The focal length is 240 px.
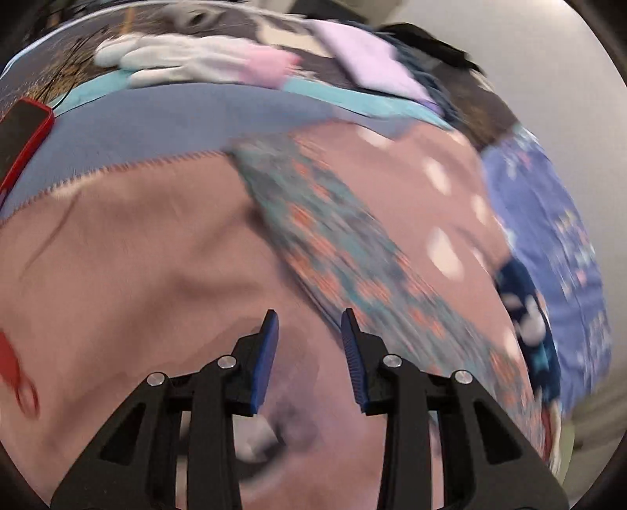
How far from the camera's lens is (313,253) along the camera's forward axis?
151mm

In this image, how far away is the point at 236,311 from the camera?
0.112 meters

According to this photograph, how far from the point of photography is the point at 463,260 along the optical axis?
0.281 m

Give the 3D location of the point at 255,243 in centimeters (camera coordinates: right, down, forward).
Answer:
(-3.0, -0.6, 13.3)

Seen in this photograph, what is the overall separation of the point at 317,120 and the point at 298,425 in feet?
0.819

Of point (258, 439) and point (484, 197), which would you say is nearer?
point (258, 439)

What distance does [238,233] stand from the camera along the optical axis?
128mm

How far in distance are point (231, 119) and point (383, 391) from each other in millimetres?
181

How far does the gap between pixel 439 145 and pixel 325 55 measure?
28.0 cm

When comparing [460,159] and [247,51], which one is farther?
[460,159]

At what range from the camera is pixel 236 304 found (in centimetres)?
11.3

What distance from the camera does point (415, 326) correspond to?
0.173 metres

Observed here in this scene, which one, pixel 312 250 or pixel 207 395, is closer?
pixel 207 395

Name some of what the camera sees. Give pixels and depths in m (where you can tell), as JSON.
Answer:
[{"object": "bedspread", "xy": [137, 255], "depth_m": 0.092}, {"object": "red-cased phone", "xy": [24, 133]}]

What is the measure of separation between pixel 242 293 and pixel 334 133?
187mm

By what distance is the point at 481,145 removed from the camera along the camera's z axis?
0.717 m

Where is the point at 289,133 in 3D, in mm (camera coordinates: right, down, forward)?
(-17, -102, 186)

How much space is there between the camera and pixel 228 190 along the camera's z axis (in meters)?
0.132
